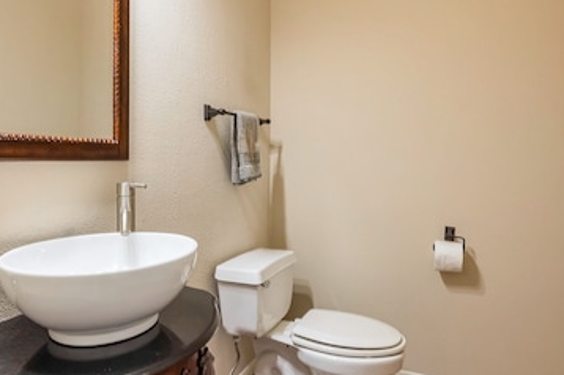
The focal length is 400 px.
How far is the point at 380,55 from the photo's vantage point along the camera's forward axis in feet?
6.63

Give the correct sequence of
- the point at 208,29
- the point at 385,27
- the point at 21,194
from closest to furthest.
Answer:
the point at 21,194, the point at 208,29, the point at 385,27

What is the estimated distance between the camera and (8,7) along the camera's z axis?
3.14 feet

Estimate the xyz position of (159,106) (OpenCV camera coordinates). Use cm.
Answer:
(-45, -30, 142)

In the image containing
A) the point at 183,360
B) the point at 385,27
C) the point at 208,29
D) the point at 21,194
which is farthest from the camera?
the point at 385,27

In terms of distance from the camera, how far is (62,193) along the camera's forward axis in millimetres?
1082

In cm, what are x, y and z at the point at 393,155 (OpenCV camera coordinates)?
(56, -17, 203)

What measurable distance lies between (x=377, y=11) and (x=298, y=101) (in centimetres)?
61

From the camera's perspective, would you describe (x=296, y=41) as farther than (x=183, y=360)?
Yes

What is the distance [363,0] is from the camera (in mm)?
2036

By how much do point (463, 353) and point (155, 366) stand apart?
5.70 feet

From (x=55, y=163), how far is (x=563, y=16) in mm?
2073

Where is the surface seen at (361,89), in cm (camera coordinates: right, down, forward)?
(41, -52, 207)

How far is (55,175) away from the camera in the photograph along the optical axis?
3.49 ft

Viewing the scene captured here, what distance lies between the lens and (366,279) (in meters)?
2.14

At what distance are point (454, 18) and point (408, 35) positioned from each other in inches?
8.4

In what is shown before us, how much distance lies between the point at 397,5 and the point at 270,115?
0.87 meters

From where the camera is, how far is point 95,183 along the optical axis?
1.19 meters

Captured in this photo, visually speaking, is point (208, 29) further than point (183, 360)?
Yes

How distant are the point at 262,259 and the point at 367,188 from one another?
2.22ft

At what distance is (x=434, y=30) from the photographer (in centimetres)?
192

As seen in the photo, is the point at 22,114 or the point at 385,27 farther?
the point at 385,27

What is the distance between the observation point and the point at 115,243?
1084 mm
